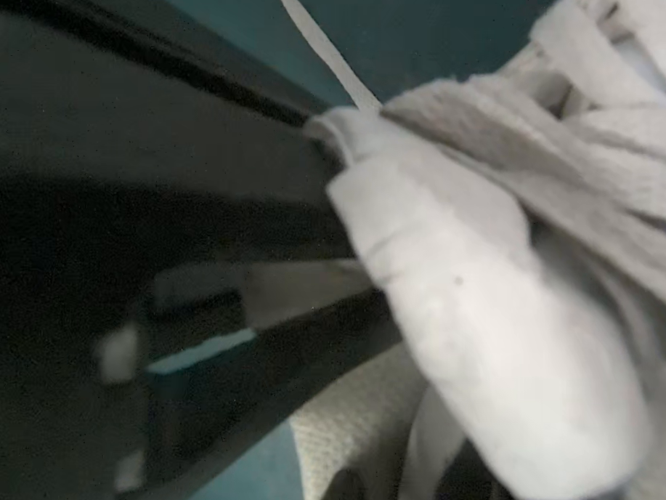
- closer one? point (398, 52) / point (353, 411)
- Point (353, 411)
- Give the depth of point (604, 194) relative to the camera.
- 5.7 cm
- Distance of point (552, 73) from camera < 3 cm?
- Nope
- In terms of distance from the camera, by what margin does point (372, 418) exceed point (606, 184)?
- 4.2 cm
